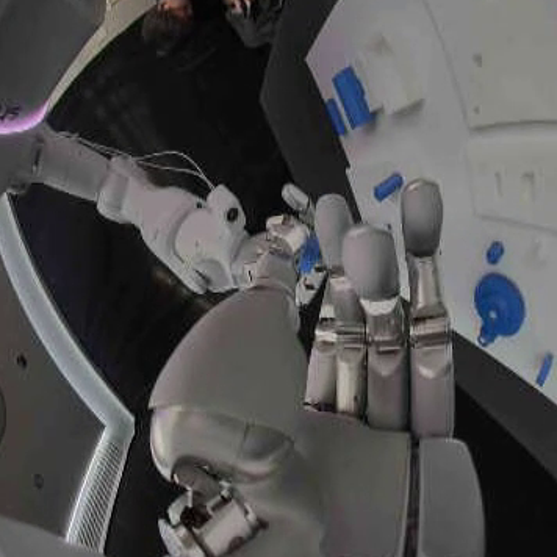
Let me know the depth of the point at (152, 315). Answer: 1301 millimeters.
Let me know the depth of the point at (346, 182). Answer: 374 millimeters.
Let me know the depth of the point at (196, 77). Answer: 1003 millimeters.
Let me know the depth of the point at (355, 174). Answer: 308 millimeters.
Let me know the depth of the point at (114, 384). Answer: 1389 millimeters.
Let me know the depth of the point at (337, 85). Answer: 202 millimeters.
